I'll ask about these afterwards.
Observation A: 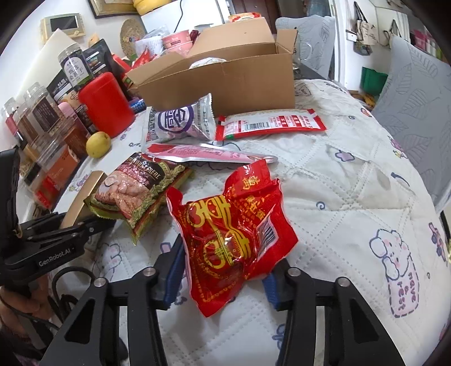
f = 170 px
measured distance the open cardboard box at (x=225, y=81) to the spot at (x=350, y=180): 18.4 centimeters.
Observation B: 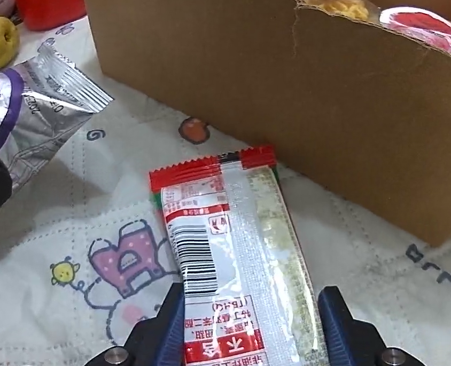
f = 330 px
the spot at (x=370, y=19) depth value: 22.3 centimeters.
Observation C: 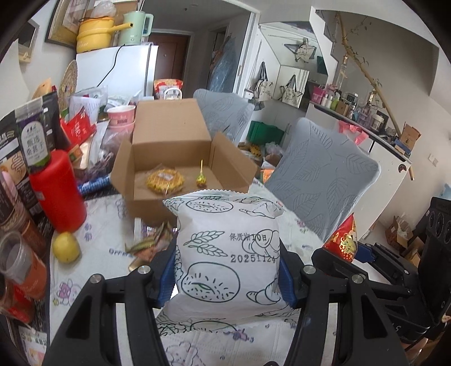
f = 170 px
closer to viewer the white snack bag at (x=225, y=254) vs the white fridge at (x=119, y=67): The white snack bag.
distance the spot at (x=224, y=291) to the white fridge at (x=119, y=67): 109.4 centimeters.
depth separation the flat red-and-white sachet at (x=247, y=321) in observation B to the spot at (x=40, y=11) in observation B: 15.5 centimeters.
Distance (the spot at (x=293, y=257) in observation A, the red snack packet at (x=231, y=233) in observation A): 4.4 centimeters.
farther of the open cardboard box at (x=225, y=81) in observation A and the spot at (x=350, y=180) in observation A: The open cardboard box at (x=225, y=81) in observation A.
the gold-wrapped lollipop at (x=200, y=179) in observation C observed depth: 43.2 centimeters.
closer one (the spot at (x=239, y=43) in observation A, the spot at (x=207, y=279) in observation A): The spot at (x=207, y=279) in observation A.
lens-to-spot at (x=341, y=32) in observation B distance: 8.5 centimeters.
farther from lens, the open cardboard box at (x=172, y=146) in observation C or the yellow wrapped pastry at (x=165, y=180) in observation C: The open cardboard box.
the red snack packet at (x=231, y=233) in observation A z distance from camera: 10.3 centimeters.
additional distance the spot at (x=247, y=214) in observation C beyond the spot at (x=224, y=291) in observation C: 2.4 centimeters.
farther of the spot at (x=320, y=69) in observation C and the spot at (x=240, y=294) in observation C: The spot at (x=320, y=69) in observation C.
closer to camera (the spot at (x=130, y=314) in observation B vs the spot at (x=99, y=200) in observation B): The spot at (x=130, y=314) in observation B.
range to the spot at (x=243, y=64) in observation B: 12.1 centimeters.
